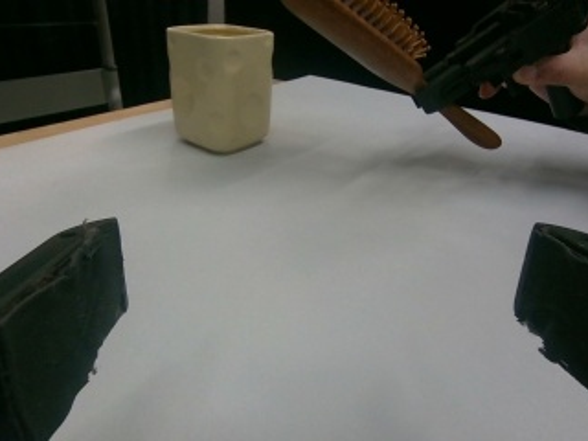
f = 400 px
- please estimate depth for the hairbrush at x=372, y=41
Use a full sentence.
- From the viewpoint of this photo, the hairbrush at x=372, y=41 is 31.1 cm away.
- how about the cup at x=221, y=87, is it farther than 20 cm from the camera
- yep
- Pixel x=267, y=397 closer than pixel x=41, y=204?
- yep
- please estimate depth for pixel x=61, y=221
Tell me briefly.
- The image puts pixel x=61, y=221 at a depth of 27.4 cm.
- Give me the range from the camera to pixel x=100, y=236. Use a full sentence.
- From the viewpoint of this photo, pixel x=100, y=236 is 7.9 cm away.
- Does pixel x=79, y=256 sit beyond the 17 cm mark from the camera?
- nope
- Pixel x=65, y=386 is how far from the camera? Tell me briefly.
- In camera coordinates, pixel x=65, y=386 has a depth of 6.7 cm.
